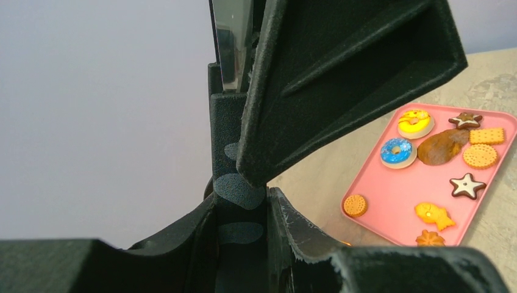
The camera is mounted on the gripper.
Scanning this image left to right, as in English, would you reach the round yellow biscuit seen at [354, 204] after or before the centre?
After
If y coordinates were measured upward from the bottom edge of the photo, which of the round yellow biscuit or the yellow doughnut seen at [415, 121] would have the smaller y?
The round yellow biscuit
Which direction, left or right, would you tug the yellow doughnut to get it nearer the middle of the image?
Left
